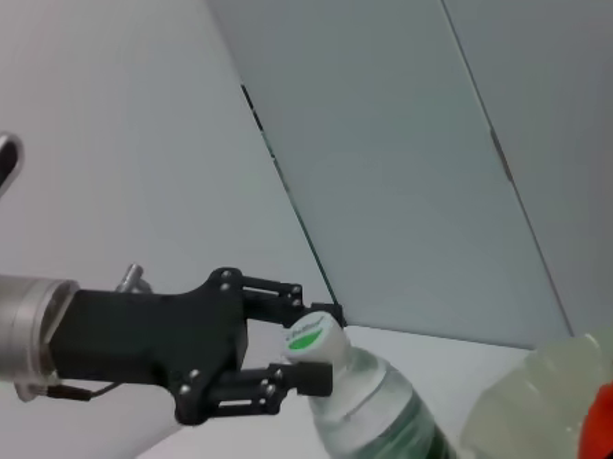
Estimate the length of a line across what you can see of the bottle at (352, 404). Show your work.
Physical span ≈ 5.5 cm
Edge pixels: (316, 427), (400, 374)
Span in pixels = sqrt((400 - 316)^2 + (427 - 374)^2) = 99 px
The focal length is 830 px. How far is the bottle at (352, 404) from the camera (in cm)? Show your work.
Depth = focal length * physical span / span in pixels = 830 * 5.5 / 99 = 46.1 cm
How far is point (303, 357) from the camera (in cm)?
46.1
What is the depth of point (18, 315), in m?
0.433
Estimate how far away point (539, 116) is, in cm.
64.0
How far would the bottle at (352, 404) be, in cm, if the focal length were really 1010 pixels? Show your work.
Depth = focal length * physical span / span in pixels = 1010 * 5.5 / 99 = 56.1 cm
